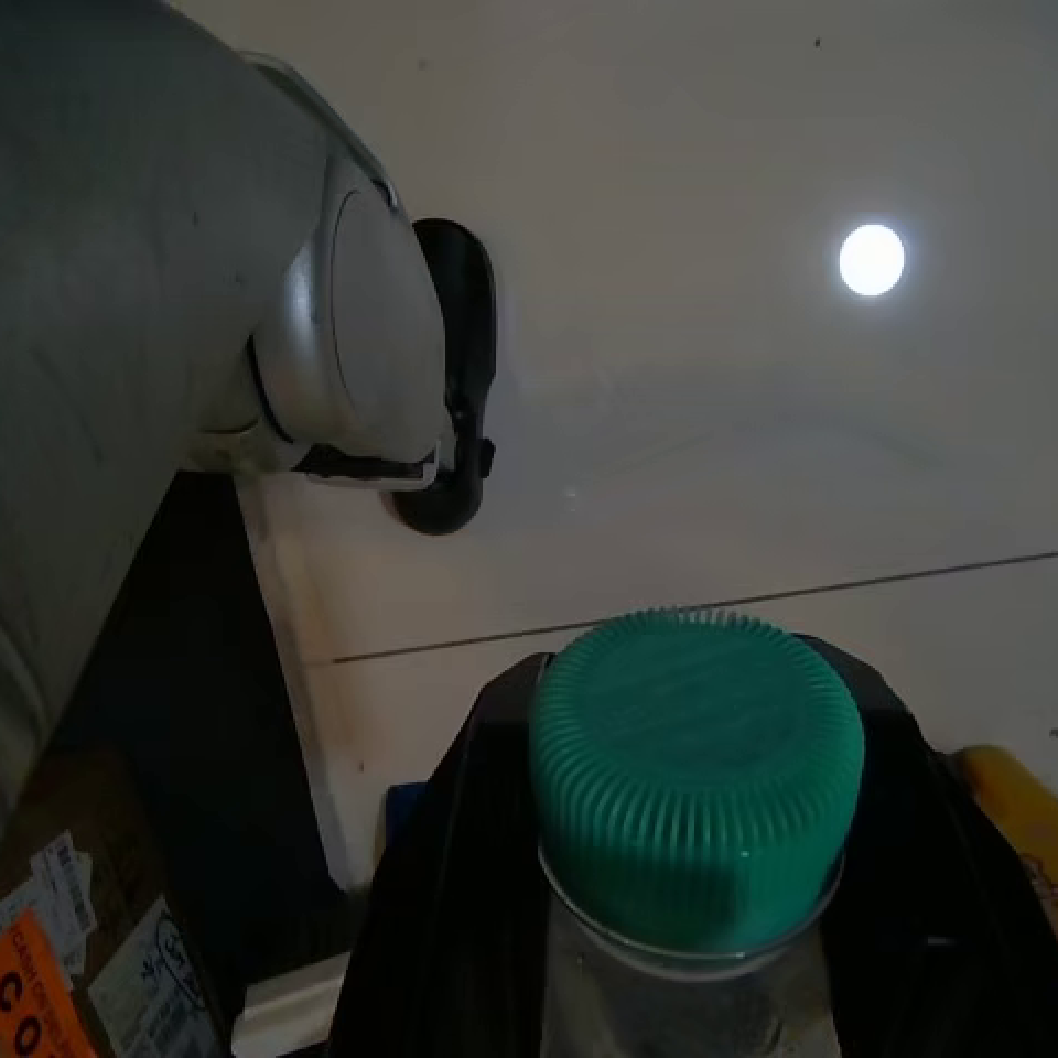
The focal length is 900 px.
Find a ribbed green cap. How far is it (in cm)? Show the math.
Location: (693, 737)
Edge pixels: (697, 611), (697, 951)
Apparent size = 951 - 611 = 340 px
Actual size ≈ 2.7 cm
Depth = focal length · actual size / apparent size = 900 · 2.7 / 340 = 7.1 cm
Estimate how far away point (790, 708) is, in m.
0.07
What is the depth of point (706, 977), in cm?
6.8
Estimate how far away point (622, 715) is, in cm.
7.0
